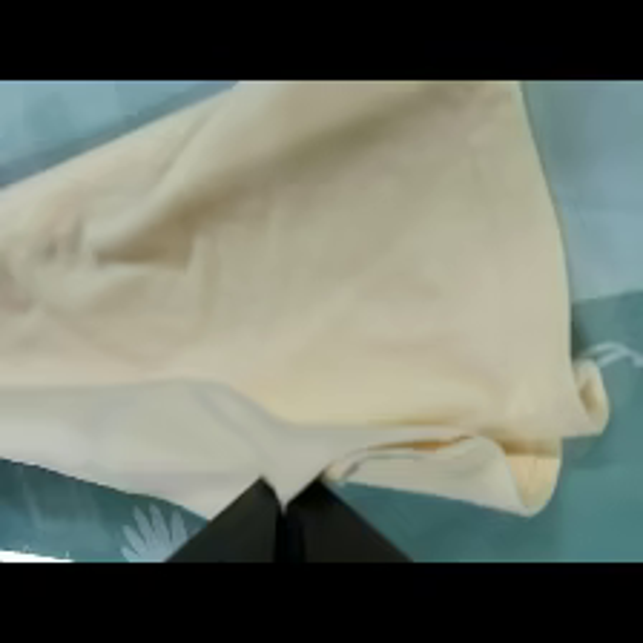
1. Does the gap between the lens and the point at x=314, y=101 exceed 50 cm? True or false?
False.
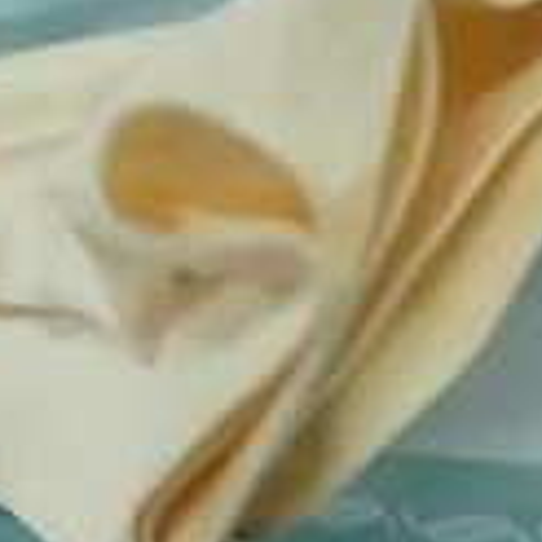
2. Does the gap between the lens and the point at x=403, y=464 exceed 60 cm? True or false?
False.
